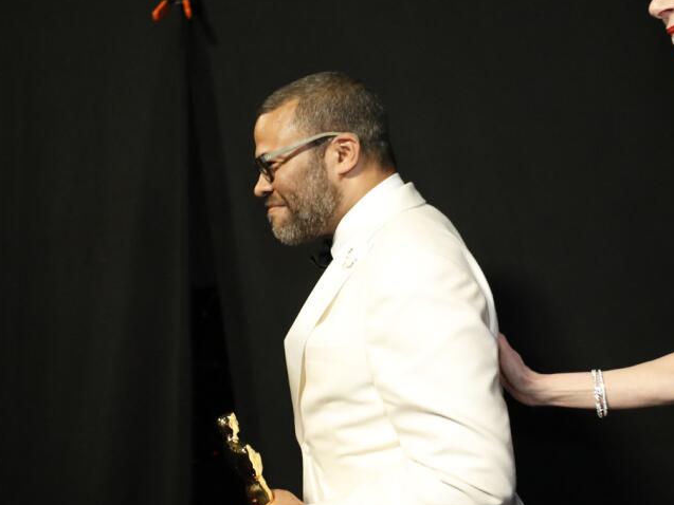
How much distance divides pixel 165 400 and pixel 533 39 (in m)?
1.48

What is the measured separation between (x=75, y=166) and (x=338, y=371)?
5.04ft

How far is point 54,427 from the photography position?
8.65 feet

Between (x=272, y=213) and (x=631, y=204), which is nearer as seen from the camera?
(x=272, y=213)

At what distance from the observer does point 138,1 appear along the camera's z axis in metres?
2.42

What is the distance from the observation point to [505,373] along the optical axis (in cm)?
153

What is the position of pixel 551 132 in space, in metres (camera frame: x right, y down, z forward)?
(0.55, -0.30, 2.02)

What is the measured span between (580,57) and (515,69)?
16 centimetres

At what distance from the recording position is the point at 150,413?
8.13 ft

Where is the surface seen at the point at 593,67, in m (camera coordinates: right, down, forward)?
(0.64, -0.46, 1.99)

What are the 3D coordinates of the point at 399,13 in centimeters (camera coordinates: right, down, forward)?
(17, -63, 213)

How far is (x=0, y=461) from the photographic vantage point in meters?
2.76

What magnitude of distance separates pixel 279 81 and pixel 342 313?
3.51 ft

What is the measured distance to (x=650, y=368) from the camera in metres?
1.47

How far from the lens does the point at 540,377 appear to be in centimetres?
154

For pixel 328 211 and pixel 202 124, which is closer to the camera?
pixel 328 211

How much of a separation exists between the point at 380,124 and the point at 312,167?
0.53 feet

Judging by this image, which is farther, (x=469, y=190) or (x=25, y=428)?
(x=25, y=428)

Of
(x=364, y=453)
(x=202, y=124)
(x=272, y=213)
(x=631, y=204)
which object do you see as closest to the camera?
(x=364, y=453)

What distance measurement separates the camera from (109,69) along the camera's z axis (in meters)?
2.48

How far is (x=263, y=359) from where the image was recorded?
2306 millimetres

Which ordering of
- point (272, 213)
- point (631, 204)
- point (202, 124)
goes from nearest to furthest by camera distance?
point (272, 213) → point (631, 204) → point (202, 124)

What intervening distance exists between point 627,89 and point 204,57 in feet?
3.87
